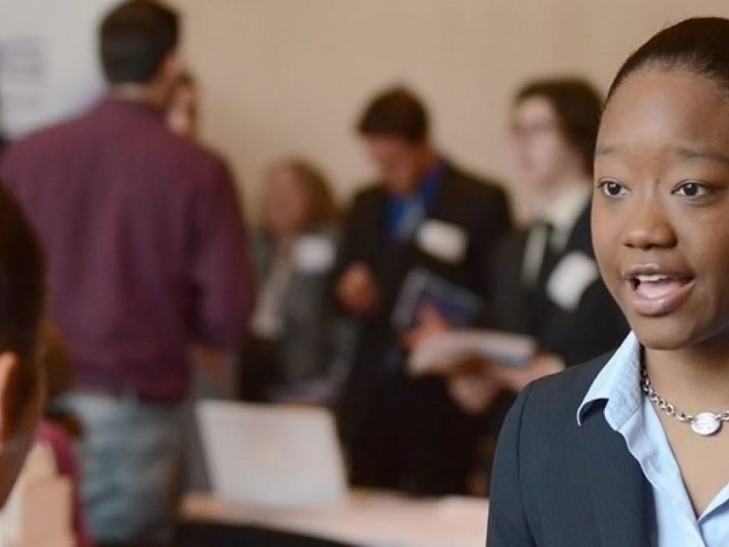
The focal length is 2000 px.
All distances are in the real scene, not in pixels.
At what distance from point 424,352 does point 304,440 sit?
2.86 feet

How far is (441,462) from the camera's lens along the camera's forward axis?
5.91 metres

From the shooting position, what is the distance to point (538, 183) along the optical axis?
439cm

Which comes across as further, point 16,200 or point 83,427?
point 83,427

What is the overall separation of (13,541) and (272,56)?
20.3 ft

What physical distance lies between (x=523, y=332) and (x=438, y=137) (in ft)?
10.7

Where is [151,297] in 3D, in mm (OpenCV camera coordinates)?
(-468, 52, 4363)

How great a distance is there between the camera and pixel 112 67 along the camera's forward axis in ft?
14.4

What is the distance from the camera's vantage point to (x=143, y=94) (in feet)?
14.3

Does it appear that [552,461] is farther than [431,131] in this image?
No

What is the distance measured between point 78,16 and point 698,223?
5.75 m

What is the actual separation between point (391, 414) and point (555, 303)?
2.53m

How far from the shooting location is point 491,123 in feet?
27.0

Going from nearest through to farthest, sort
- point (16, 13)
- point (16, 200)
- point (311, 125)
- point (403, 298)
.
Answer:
1. point (16, 200)
2. point (403, 298)
3. point (16, 13)
4. point (311, 125)

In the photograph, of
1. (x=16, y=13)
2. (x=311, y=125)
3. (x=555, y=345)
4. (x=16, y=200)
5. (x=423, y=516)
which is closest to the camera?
(x=16, y=200)

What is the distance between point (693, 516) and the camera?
138cm

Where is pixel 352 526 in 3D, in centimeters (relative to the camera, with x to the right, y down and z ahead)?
(-2, 49, 387)

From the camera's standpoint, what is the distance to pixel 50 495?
2.65 metres

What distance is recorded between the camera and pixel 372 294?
6.10 m

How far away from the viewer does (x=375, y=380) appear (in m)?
6.13

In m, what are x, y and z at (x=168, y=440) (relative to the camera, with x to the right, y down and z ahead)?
(-0.42, 0.36, 4.28)

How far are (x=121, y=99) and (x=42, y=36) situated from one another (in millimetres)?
2629

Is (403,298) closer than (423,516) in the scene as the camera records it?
No
